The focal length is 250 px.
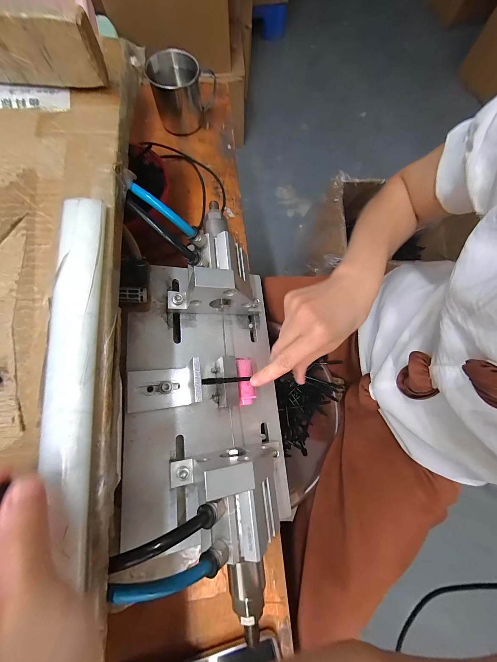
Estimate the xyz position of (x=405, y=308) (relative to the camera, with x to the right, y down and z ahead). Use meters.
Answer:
(0.235, -0.034, 0.369)

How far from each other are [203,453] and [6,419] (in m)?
0.15

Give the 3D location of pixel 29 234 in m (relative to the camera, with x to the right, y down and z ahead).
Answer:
(-0.160, -0.071, 0.180)

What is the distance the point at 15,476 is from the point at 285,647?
299mm

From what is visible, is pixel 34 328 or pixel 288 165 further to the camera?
pixel 288 165

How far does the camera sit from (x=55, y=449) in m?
0.14

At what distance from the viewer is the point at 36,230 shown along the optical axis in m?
0.18

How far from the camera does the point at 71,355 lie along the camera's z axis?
151mm

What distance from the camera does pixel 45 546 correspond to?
0.350 ft

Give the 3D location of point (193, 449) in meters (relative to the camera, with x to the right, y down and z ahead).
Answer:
(-0.053, 0.115, 0.237)

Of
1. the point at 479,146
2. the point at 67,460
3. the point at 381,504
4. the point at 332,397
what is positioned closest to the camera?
the point at 67,460

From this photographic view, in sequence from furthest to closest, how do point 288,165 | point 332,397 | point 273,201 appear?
1. point 288,165
2. point 273,201
3. point 332,397

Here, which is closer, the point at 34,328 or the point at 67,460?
the point at 67,460

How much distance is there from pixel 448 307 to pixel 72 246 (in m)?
0.32

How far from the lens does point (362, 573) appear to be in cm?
31.9

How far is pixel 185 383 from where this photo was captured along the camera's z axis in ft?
0.81

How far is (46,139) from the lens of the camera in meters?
0.20

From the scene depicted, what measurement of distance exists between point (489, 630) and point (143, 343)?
616mm

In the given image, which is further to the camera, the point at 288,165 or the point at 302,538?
the point at 288,165

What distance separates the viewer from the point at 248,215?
1294 mm

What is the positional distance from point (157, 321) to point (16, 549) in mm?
191

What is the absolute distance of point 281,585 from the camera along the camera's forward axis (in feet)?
0.83

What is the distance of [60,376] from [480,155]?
14.23 inches
